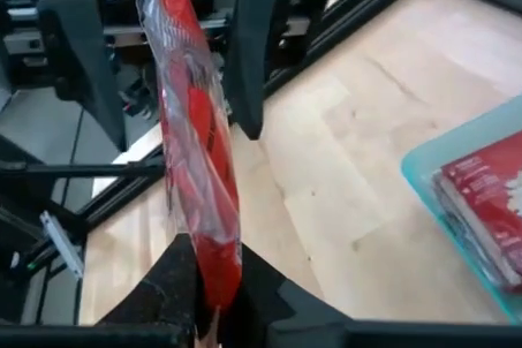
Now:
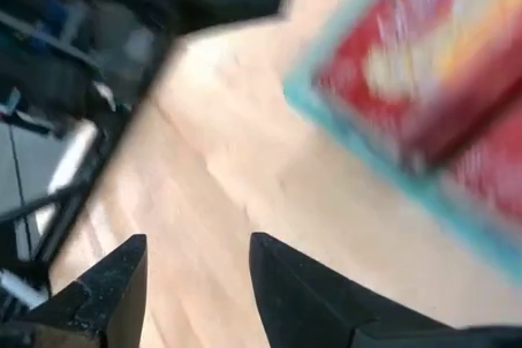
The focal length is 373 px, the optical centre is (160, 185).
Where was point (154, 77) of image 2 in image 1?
[262, 98]
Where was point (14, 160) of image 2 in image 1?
[79, 116]
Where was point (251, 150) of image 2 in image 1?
[338, 204]
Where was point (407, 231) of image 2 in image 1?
hidden
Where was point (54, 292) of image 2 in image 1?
[88, 253]
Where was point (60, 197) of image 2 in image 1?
[127, 172]
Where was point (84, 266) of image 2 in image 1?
[127, 244]
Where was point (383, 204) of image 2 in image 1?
[460, 310]
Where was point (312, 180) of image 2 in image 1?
[392, 257]
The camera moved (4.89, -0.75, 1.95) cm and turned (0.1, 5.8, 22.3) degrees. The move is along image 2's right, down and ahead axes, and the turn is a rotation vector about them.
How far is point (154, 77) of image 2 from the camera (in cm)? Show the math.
In image 1: (262, 98)
Lens distortion: small
With the camera's turn undone = (262, 98) rotated by (-0.1, -5.8, -22.3) degrees = (184, 76)
Parallax in x = 184 - 154 = 30 px
Pixels from centre = 184 - 160 = 24 px
Depth = (focal length * move right - pixels from centre * move ahead) / parallax = (373 * 4.89 - 24 * 1.95) / 30 = (1823.97 - 46.8) / 30 = 1777.17 / 30 = 59.2 cm
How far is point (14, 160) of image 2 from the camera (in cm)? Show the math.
In image 1: (79, 116)
Lens distortion: small
With the camera's turn undone = (79, 116) rotated by (-0.1, -5.8, -22.3) degrees = (18, 159)
Parallax in x = 18 - 14 = 4 px, too small to triangulate
Depth ~ 378.5 cm
